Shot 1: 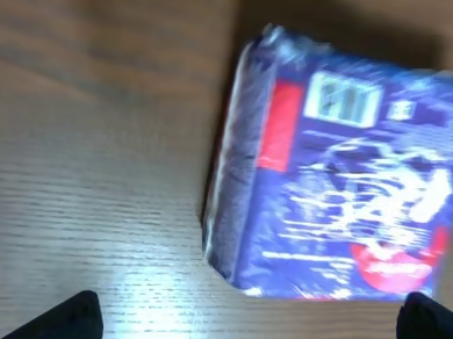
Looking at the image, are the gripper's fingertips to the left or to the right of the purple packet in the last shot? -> Left.
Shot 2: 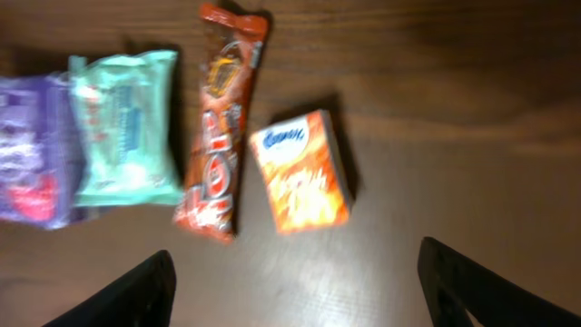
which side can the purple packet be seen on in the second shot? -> Left.
